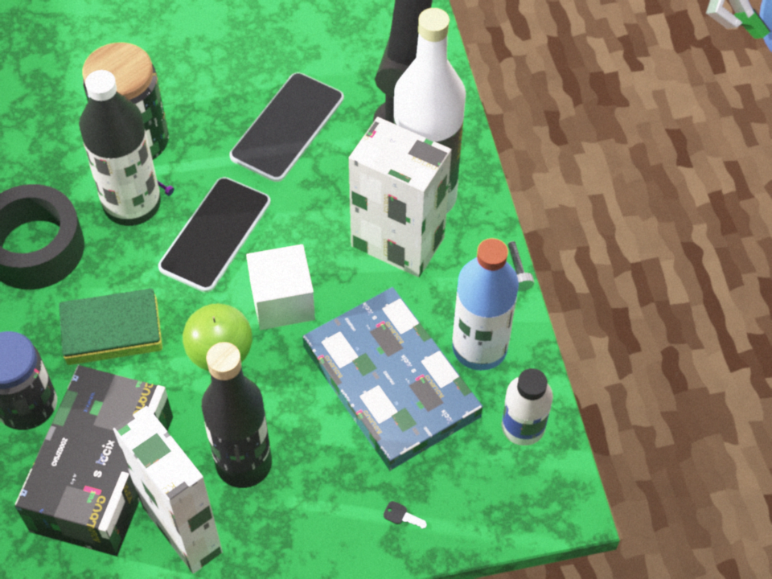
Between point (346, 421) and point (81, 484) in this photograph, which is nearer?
point (81, 484)

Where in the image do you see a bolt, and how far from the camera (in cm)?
[519,267], 157.0 cm

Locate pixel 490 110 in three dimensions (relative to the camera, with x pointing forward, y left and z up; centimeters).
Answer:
(284.2, -21.4, 36.7)

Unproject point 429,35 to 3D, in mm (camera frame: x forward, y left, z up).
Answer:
(1384, -44, 253)

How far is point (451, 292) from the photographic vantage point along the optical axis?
1571 mm

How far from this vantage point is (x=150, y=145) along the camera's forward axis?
1635 mm

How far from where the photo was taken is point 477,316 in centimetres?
142.2

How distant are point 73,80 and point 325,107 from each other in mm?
319

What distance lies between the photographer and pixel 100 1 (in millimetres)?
1797

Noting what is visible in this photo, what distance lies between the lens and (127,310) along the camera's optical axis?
1526 millimetres

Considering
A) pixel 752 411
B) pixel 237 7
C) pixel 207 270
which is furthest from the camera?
pixel 752 411

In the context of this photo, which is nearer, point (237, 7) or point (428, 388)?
point (428, 388)

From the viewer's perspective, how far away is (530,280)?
155.4cm

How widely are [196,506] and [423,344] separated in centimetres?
34.0

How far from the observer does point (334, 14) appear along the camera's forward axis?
178.8 centimetres

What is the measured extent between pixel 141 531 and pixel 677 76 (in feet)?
6.038

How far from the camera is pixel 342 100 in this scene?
1.711 metres

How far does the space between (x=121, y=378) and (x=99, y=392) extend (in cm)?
2.6
